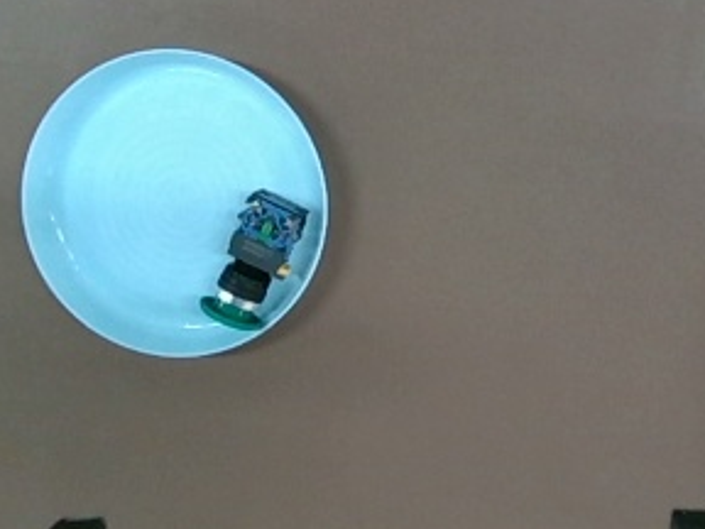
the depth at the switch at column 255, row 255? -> I'd say 55.6 centimeters.
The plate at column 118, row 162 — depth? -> It's about 59.2 centimeters away.
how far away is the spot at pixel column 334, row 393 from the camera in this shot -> 60.0 centimeters from the camera.
